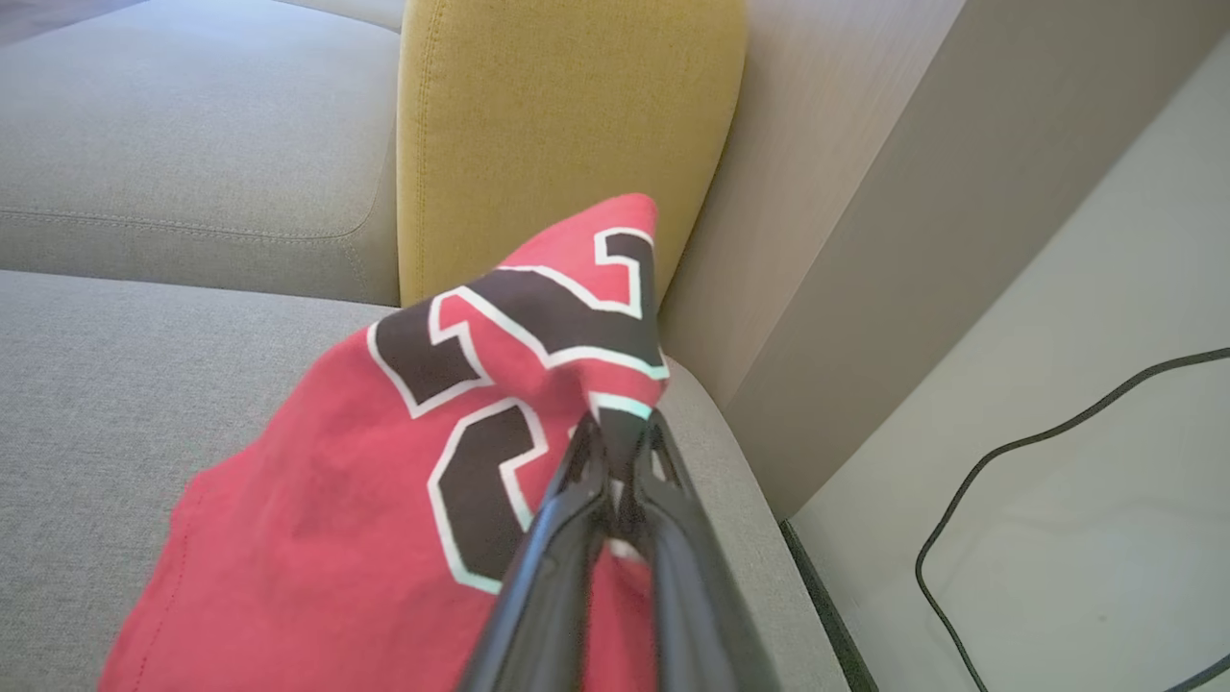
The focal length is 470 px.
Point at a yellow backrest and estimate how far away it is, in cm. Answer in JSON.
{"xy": [565, 94], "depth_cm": 39.9}
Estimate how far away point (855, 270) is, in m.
0.389
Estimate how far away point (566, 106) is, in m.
0.405
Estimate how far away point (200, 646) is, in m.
0.154
